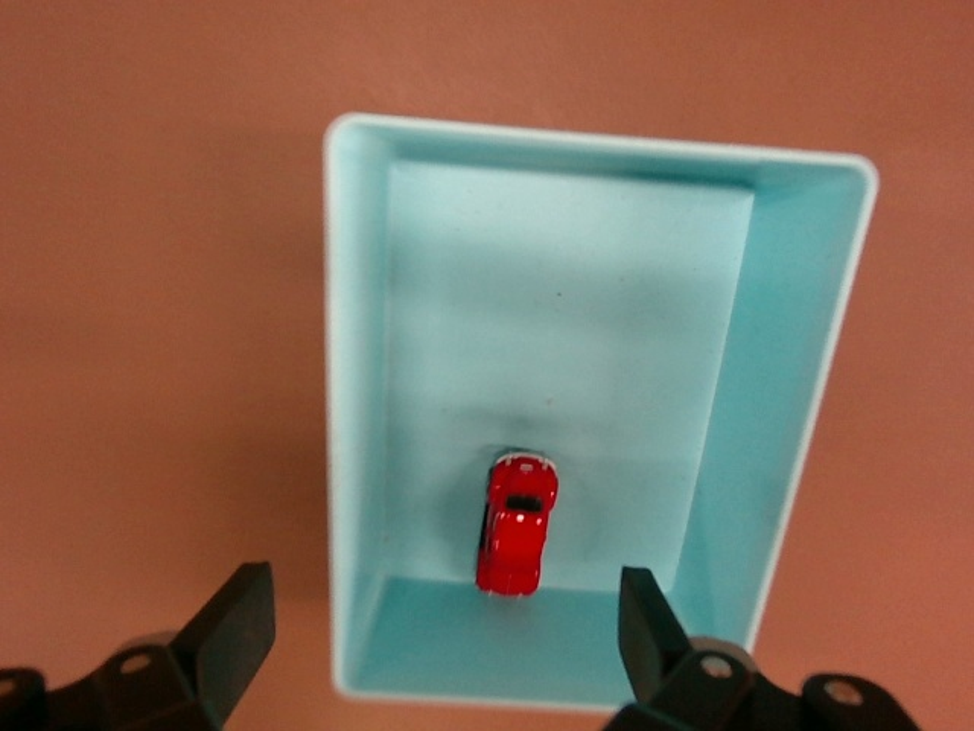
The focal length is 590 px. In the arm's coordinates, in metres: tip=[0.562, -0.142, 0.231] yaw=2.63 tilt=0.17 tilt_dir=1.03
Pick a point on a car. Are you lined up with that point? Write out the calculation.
Car: pixel (522, 488)
Spot straight below the gripper: (471, 359)
Offset right in the picture ≈ 0.032 m
Offset up in the picture ≈ -0.077 m
Picture right, in the arm's axes = (cos(yaw), sin(yaw)) = (cos(2.63), sin(2.63)) = (-0.872, 0.490)
Picture up, in the arm's axes = (-sin(yaw), cos(yaw)) = (-0.490, -0.872)
Move = offset right * picture right + offset up * picture up = 0.032 * (-0.872, 0.490) + (-0.077) * (-0.490, -0.872) = (0.010, 0.083) m
New position = tip + move = (0.562, -0.142) + (0.010, 0.083) = (0.572, -0.059) m
Distance to move = sqrt(0.010^2 + 0.083^2) = 0.084 m
Lined up (within 0.02 m)? 0.084 >= 0.02, so no
